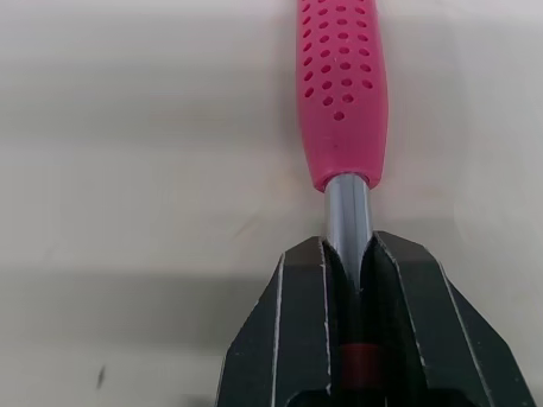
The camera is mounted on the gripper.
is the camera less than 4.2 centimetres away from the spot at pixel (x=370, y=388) no
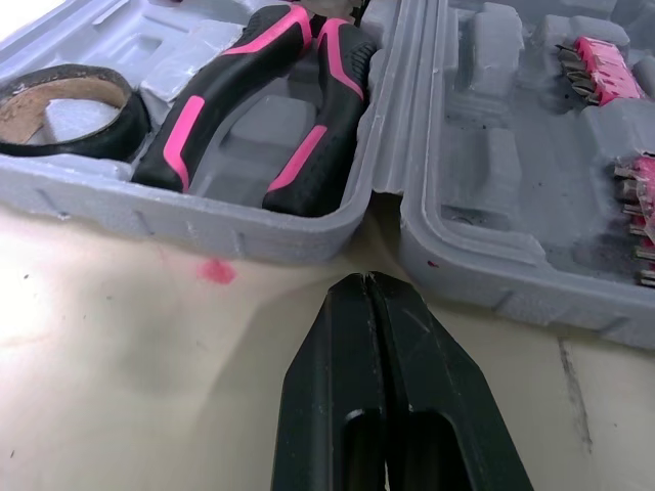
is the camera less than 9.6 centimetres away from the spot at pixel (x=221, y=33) no
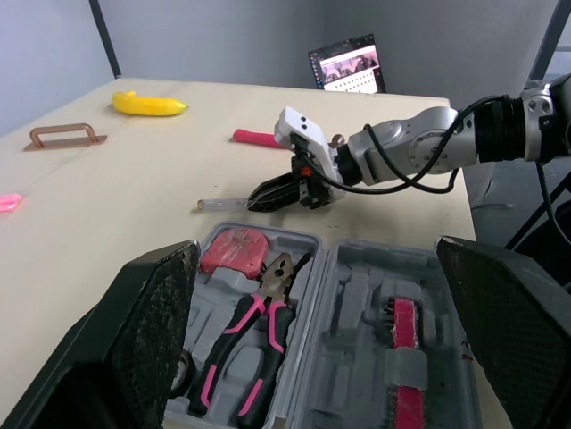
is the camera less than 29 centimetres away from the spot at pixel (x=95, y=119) no
